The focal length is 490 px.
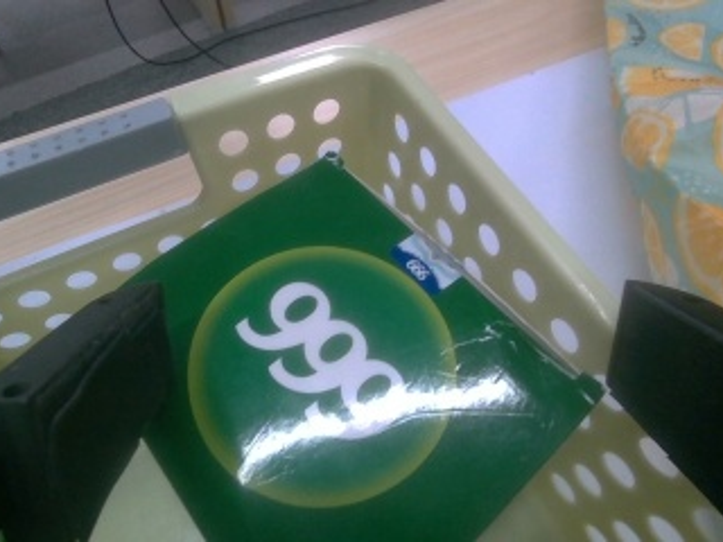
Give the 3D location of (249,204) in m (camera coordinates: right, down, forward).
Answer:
(-0.027, -0.016, 0.119)

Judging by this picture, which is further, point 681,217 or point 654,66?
point 654,66

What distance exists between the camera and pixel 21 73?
120.8 cm

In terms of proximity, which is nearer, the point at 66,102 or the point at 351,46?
the point at 351,46

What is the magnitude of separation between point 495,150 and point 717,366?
182 mm

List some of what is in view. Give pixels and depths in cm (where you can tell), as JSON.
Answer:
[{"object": "perforated basket wall", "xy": [493, 281]}, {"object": "green box", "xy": [337, 373], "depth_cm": 9.8}]

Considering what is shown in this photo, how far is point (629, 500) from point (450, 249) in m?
0.078

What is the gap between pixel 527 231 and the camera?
0.116 meters

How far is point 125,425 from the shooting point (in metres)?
0.072

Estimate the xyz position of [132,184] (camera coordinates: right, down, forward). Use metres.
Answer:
(-0.117, -0.044, 0.244)

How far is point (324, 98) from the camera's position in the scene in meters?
0.149

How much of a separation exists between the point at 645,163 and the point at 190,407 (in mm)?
163

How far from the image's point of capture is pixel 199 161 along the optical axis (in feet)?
0.472

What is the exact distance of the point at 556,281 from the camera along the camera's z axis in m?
0.112

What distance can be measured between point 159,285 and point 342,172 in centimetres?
5.9

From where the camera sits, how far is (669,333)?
7.9cm

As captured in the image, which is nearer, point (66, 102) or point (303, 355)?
point (303, 355)

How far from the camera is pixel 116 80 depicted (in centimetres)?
119.8
